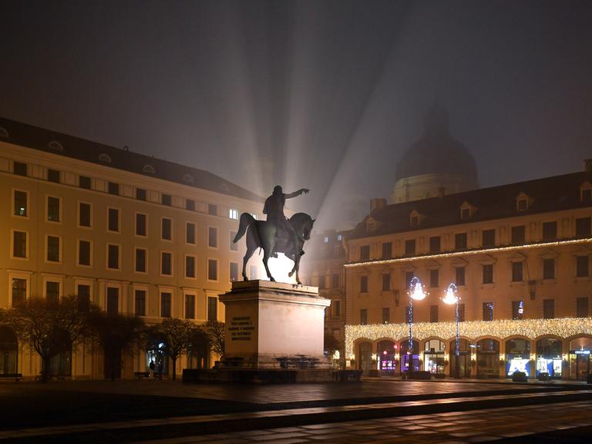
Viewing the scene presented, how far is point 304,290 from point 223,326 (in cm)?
3828

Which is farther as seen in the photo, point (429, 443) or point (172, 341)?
point (172, 341)

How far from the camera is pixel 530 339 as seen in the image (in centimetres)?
7269

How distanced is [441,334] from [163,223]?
28018 millimetres

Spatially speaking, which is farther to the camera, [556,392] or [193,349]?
[193,349]

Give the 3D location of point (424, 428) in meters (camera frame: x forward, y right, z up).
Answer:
(18.41, 2.78, -4.47)

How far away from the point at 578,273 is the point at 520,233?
6650 millimetres

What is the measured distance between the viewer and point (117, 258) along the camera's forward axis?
74125 millimetres

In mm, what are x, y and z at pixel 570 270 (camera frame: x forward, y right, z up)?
(71250, 23065, -4108)

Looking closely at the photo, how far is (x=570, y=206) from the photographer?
7219cm

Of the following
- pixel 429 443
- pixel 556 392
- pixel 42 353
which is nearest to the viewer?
pixel 429 443

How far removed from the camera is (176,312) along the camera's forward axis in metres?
78.2

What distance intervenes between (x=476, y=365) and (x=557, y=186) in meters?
17.8

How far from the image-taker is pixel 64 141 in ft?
242

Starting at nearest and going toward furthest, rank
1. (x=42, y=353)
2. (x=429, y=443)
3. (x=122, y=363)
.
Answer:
1. (x=429, y=443)
2. (x=42, y=353)
3. (x=122, y=363)

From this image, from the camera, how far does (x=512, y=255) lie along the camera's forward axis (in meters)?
75.3

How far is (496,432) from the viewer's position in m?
17.6

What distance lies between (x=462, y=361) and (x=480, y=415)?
58090 mm

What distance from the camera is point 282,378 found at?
105 feet

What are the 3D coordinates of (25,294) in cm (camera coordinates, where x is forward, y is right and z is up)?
(6544, -2089, -556)

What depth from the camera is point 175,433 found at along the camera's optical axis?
16734 mm

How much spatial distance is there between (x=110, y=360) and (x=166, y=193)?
55.9 feet

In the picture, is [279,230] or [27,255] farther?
[27,255]
